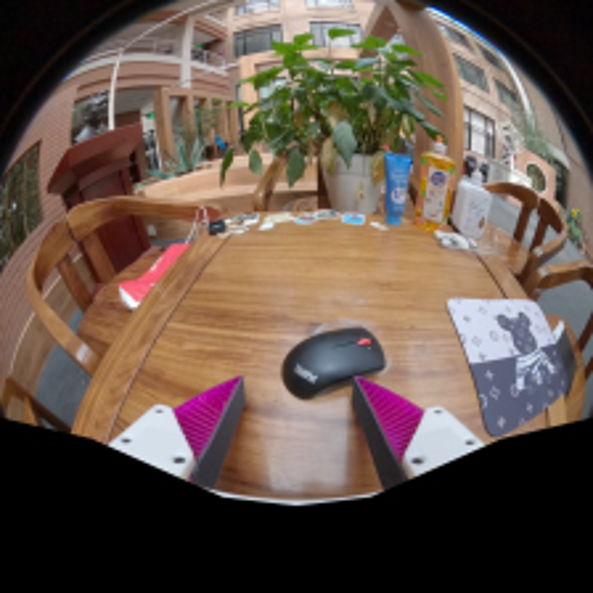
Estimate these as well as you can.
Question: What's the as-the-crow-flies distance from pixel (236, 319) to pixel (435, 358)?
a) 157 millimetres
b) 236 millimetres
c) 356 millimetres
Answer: b)

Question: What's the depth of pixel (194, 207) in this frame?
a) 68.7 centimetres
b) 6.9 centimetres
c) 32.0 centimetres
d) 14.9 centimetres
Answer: a)

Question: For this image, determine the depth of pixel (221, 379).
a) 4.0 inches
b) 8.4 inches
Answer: b)

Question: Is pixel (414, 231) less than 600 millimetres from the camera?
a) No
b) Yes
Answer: b)

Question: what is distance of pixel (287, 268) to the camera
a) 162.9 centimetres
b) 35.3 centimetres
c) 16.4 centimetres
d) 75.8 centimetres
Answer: b)

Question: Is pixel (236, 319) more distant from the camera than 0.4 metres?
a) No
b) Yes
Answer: a)

